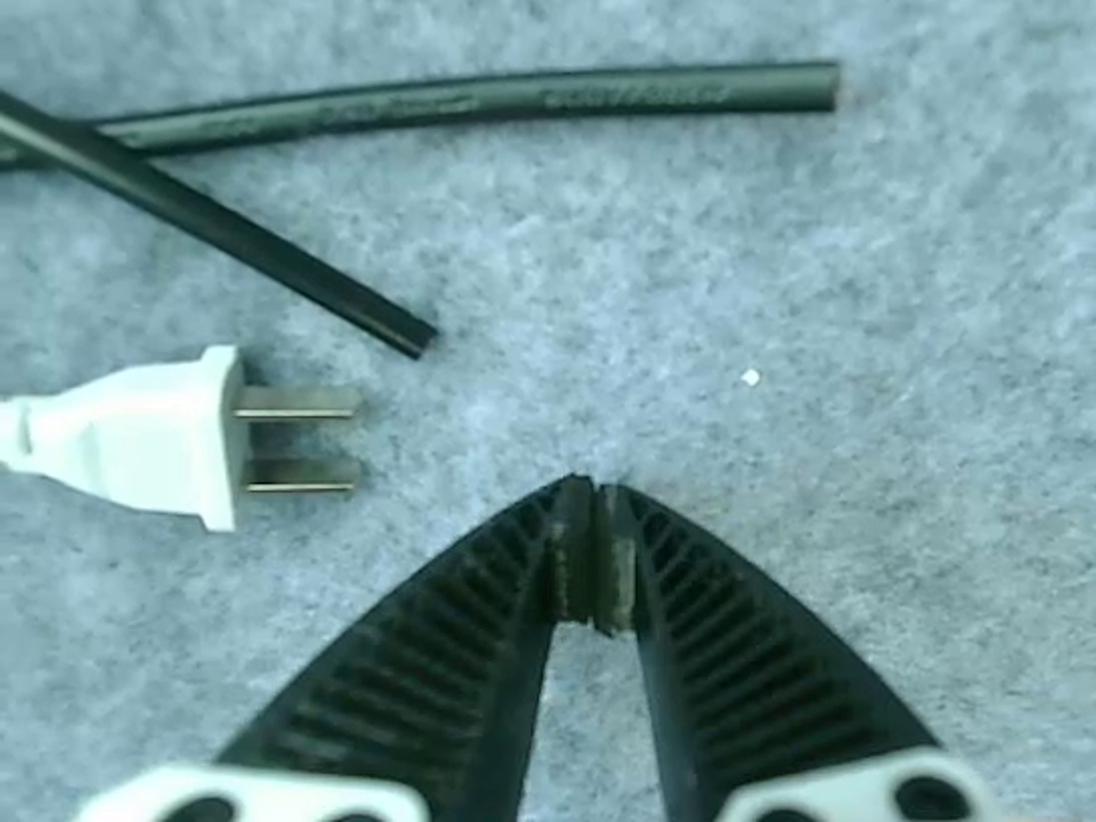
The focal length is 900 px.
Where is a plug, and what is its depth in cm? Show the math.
Location: (151, 437)
Endpoints: (179, 362), (179, 513)
Apparent size = 513 − 362 = 151 px
True size ≈ 2.0 cm
Distance from the camera = focal length × true size / apparent size = 900 × 2.0 / 151 = 11.9 cm
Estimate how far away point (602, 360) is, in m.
0.120
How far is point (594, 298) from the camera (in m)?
0.116
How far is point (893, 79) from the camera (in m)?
0.102
